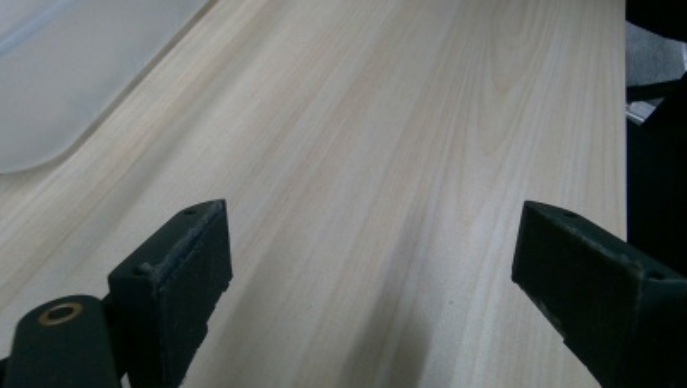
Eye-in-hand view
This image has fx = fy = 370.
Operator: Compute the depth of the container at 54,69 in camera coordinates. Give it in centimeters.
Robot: 10.0
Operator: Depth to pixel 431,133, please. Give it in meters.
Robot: 0.167
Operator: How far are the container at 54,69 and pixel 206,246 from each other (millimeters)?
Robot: 71
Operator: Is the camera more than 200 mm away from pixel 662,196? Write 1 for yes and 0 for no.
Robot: 1
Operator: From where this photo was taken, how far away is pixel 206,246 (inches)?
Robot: 3.0
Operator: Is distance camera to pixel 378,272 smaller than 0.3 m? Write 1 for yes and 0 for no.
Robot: 1
